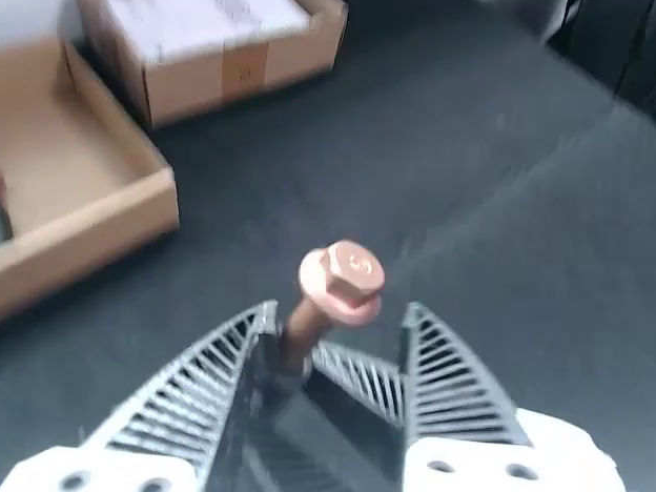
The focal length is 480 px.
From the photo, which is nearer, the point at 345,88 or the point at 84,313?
the point at 84,313

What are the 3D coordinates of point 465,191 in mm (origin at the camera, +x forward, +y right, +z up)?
(370, 105, 42)

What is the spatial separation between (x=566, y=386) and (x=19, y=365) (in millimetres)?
306

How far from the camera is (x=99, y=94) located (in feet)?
0.955

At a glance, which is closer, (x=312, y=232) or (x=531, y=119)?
(x=312, y=232)

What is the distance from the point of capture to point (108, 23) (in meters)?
0.318

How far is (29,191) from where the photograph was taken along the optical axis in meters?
0.269

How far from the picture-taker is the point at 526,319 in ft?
1.064

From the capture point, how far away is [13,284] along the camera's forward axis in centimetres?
22.7

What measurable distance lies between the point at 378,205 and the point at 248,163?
0.096 metres

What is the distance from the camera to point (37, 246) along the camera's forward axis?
226 mm

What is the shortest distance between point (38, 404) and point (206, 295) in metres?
0.094

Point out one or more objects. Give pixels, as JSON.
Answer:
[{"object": "black sleeve", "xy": [271, 376]}, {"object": "copper bolt", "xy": [342, 278]}]

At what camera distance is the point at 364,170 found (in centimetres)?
35.5

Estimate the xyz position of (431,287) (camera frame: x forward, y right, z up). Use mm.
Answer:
(317, 68, -27)

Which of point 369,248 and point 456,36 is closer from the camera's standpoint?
point 369,248

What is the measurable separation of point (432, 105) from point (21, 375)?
35.3 centimetres

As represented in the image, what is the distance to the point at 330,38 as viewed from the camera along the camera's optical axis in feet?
1.267
